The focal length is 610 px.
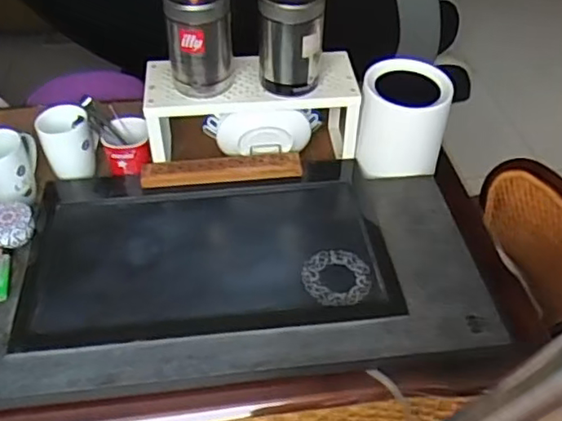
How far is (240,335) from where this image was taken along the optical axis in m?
0.737

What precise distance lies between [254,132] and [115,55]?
826 millimetres

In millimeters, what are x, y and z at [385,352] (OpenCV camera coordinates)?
(121, 164, 719)

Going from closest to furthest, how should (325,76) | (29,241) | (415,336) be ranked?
1. (415,336)
2. (29,241)
3. (325,76)

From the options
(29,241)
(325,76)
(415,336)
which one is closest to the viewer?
(415,336)

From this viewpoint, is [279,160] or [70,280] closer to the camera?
[70,280]

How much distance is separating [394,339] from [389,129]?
316mm

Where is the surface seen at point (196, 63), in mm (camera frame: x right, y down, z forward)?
(-115, -202, 823)

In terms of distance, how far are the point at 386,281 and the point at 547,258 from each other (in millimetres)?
445

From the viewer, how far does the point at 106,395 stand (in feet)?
2.290

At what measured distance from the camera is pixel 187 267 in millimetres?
808

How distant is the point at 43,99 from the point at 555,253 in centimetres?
95.3

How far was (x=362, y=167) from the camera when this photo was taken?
951mm

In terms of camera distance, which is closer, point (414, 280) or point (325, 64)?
point (414, 280)

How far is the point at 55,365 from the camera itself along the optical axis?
2.322 ft

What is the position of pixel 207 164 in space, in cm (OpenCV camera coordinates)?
(-11.0, -6.9, 91.0)

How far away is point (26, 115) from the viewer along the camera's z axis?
108.8 cm

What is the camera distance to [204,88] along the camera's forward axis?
33.45 inches

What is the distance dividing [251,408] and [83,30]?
1112 mm

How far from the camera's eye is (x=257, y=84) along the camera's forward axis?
88.5 centimetres

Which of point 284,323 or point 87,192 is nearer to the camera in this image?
point 284,323

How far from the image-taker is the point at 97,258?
2.717ft

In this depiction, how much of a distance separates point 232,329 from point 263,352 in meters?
0.051
